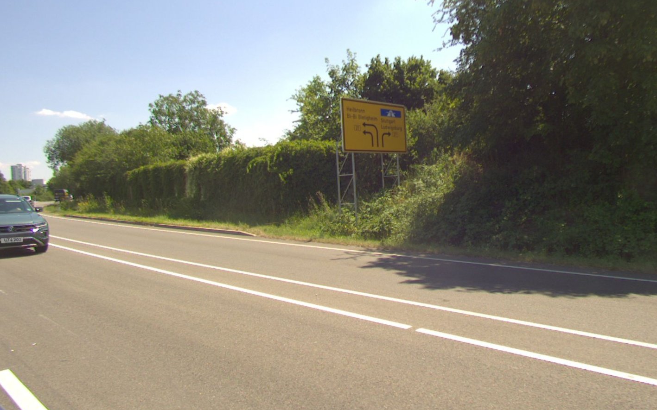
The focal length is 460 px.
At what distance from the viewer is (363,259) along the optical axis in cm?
1042

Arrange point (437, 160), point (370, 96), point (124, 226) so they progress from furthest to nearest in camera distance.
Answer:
point (124, 226) → point (370, 96) → point (437, 160)

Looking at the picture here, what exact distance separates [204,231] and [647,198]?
14.7 meters

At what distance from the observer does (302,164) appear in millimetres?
18810

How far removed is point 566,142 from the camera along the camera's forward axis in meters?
14.4

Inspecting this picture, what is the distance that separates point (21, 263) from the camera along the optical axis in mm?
11493

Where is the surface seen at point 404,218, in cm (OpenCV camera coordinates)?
(244, 41, 1464)

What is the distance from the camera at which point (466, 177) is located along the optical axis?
15751 mm

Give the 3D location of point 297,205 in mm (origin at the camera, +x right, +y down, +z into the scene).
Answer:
(-1246, 13, 19056)

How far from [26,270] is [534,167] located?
13658mm

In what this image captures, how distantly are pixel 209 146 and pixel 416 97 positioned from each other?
25.0m

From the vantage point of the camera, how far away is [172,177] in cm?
2810

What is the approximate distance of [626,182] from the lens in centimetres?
1149

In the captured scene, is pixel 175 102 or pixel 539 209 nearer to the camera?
pixel 539 209

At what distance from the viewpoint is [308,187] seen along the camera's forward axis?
18868mm

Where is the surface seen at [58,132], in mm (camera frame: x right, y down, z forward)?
(-38413, -10209, 68974)

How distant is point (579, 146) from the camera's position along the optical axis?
1399cm

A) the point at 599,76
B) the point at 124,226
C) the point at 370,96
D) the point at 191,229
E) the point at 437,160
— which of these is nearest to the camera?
the point at 599,76

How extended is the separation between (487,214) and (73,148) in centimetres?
6749

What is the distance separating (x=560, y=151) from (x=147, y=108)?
45135 millimetres

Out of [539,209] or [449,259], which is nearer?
[449,259]

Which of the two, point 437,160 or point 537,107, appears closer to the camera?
point 537,107

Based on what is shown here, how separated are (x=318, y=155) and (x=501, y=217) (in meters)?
8.32
